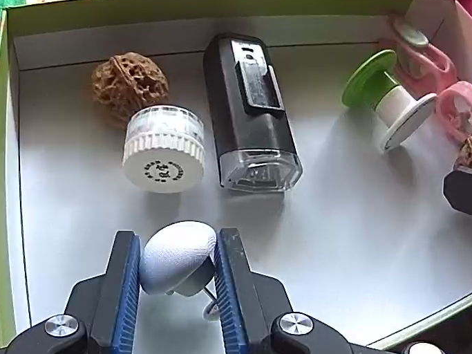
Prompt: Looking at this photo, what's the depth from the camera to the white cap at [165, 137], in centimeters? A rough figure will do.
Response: 13 centimeters

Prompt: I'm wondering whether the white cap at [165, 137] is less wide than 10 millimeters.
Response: no

